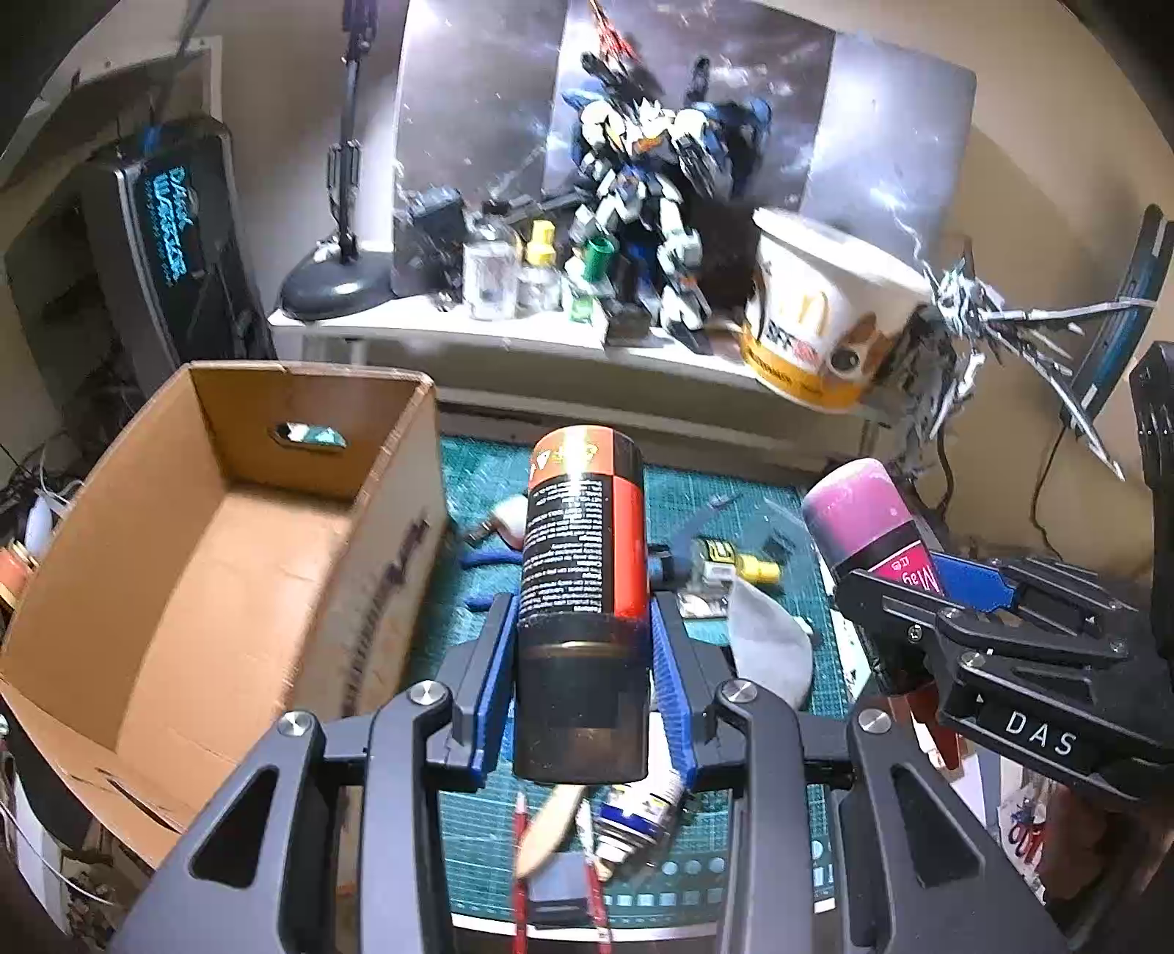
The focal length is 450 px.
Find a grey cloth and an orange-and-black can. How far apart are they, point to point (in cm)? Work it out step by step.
Grey cloth: at (768, 641), depth ≈ 32.1 cm
Orange-and-black can: at (585, 641), depth ≈ 9.7 cm
Gap across the image ≈ 16.5 cm
Depth gap = 32.1 − 9.7 = 22.4 cm
Distance = √(gap across the image² + depth gap²) = √(16.5² + 22.4²) = 27.8 cm
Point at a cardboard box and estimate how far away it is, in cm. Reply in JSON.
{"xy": [230, 574], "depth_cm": 32.1}
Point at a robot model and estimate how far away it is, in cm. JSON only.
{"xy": [642, 157], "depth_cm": 29.6}
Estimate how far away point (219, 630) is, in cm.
28.4
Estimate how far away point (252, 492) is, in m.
0.39
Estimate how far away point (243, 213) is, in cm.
38.8
